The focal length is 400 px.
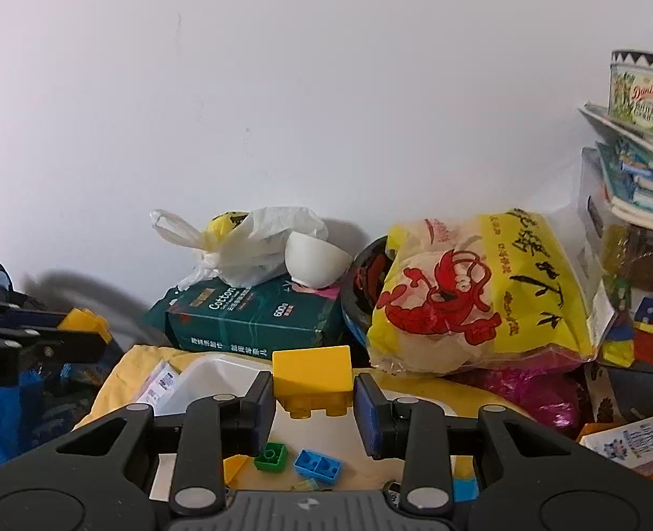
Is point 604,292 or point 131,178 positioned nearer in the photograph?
point 604,292

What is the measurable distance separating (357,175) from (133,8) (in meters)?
0.44

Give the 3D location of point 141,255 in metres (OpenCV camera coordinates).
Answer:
(-0.368, -0.024, 0.730)

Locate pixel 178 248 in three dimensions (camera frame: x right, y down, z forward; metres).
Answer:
(-0.273, -0.034, 0.695)

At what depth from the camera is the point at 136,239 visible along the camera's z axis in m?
0.71

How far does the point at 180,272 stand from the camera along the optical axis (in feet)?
2.39

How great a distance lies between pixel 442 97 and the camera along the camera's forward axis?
0.46 m

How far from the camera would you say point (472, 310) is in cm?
34.1

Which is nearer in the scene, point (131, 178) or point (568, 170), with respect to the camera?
point (568, 170)

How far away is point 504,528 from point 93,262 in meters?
0.92

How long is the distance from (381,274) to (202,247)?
22.9 centimetres

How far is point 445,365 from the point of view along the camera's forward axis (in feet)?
1.16

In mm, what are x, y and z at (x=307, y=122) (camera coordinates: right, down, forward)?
(-25, -194, 513)

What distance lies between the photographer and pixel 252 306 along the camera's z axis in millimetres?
525

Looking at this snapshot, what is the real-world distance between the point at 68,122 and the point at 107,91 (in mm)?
125

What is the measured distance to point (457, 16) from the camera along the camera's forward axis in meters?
0.40

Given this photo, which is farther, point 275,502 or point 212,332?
point 212,332

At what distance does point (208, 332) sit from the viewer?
525mm

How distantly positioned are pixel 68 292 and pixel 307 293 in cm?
72.3

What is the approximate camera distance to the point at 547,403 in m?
0.34

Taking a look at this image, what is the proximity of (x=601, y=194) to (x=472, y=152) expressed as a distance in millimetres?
192

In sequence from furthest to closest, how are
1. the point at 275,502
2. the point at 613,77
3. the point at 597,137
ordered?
the point at 597,137 → the point at 613,77 → the point at 275,502

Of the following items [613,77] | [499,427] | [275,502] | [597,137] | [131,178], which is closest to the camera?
[275,502]
